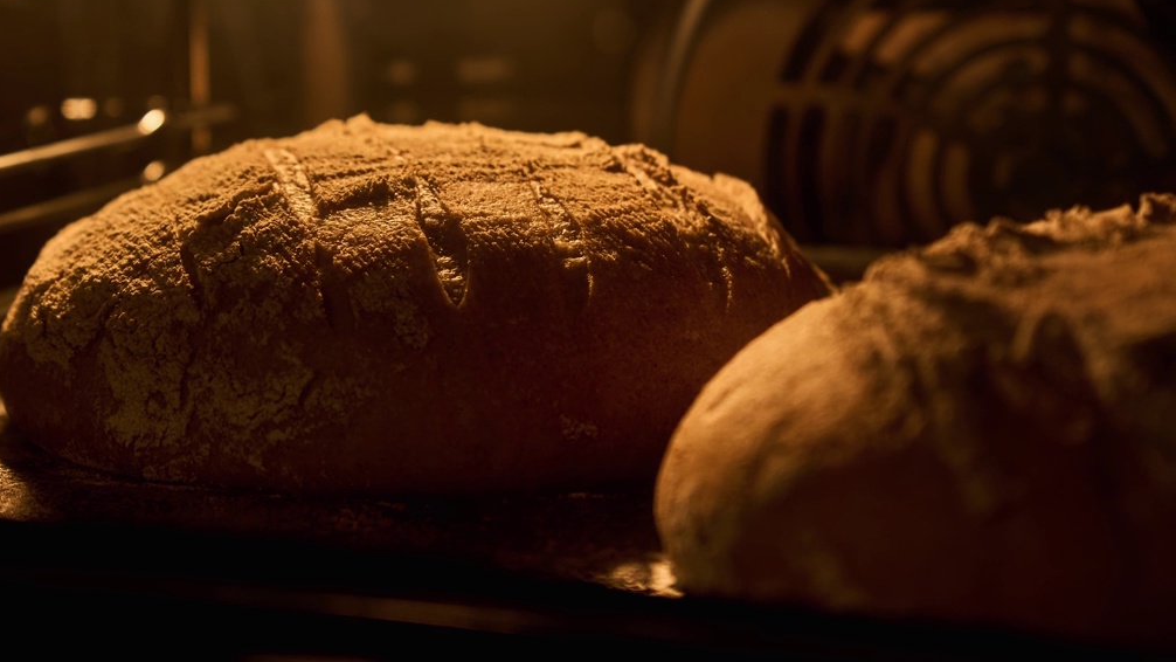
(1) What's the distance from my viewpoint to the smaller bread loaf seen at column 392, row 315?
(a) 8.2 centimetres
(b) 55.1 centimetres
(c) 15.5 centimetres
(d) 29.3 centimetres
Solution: (b)
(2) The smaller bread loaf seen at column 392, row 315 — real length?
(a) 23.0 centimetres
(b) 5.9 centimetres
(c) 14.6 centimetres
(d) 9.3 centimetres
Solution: (a)
